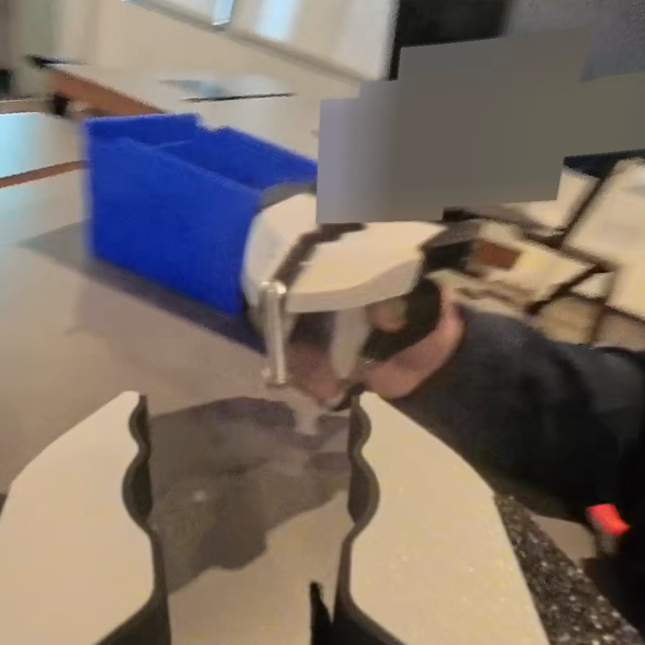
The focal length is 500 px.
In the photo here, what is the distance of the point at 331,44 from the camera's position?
12.958ft

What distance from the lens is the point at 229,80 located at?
1447 millimetres

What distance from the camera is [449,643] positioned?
0.062 m

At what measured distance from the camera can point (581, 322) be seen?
3.752m

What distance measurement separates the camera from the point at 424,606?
67 mm

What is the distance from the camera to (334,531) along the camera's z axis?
0.261 meters

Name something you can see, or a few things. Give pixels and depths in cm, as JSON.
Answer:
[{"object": "blue bin", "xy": [177, 215], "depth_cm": 41.3}, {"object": "bolt", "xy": [277, 335], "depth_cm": 15.9}]

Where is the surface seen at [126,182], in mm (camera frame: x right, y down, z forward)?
(-158, -105, 412)

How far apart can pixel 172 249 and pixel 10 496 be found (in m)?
0.367

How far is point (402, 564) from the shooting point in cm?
7.4

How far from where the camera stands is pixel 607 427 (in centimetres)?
35.2

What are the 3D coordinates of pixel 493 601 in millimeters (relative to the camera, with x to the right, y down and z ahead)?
(25, 41, 69)
